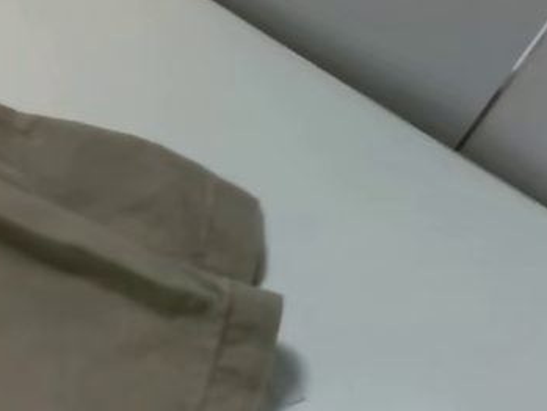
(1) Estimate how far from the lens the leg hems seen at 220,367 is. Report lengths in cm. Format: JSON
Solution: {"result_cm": 37.2}
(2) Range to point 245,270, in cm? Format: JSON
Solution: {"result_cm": 41.0}
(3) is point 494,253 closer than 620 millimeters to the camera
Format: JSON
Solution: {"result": true}
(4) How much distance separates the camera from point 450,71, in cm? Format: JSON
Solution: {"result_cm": 46.8}
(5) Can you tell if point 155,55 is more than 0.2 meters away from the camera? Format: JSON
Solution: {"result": true}
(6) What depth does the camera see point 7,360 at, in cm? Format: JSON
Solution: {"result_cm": 35.5}
